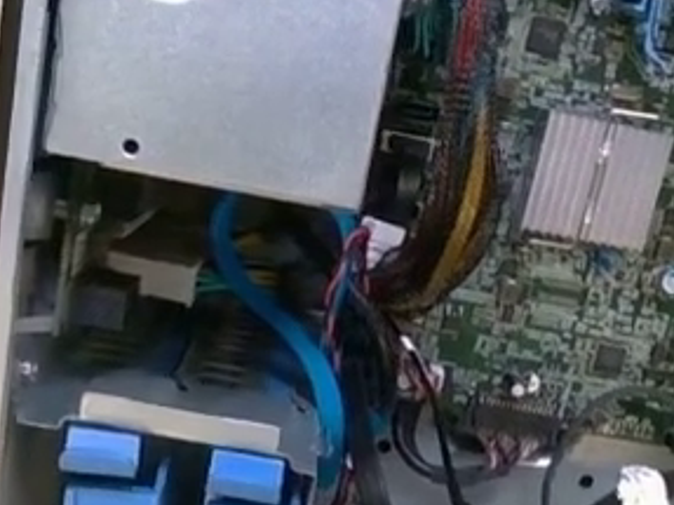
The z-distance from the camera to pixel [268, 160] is 18.1 cm.
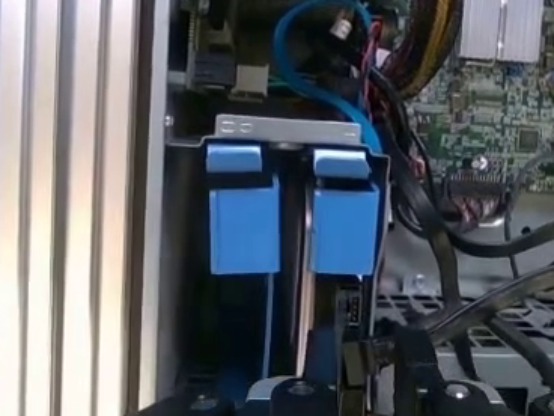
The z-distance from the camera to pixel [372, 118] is 24.6 cm.
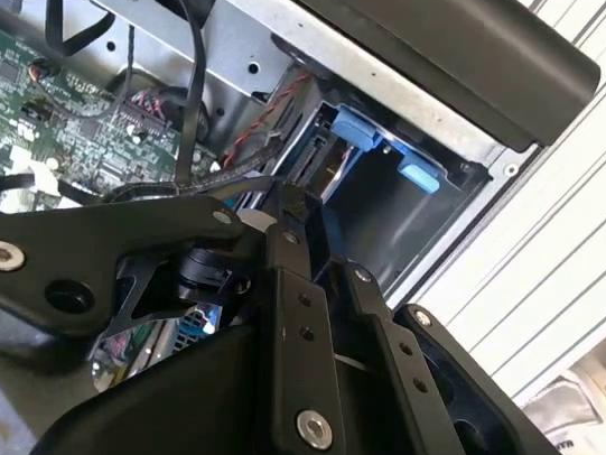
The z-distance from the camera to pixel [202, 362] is 7.4 cm.
